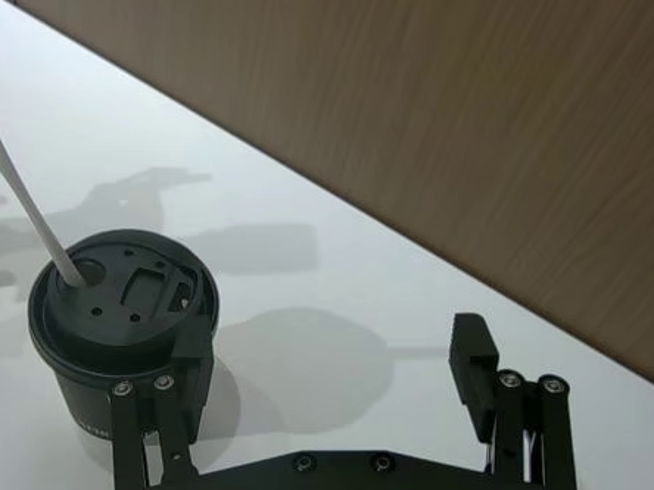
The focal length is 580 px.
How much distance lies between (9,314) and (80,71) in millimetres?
312

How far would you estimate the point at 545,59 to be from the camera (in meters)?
0.374

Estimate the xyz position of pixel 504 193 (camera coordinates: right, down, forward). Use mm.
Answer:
(133, -39, 444)

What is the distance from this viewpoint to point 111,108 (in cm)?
54.8

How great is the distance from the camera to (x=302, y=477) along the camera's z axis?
115mm

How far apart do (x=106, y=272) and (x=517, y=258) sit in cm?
32.3

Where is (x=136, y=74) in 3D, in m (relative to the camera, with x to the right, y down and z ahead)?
(-0.200, -0.180, 0.591)

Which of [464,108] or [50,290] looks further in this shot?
[464,108]

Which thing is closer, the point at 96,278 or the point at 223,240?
the point at 96,278

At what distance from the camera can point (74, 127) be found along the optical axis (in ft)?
1.692

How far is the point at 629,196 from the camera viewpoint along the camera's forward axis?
39.6cm

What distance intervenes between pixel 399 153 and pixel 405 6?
117mm

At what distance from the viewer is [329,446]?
362 millimetres

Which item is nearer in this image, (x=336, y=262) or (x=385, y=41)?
(x=385, y=41)

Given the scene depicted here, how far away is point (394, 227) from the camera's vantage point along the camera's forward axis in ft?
1.710

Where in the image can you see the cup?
(124, 308)

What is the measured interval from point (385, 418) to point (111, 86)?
1.382 ft

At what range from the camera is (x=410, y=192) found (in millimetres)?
489
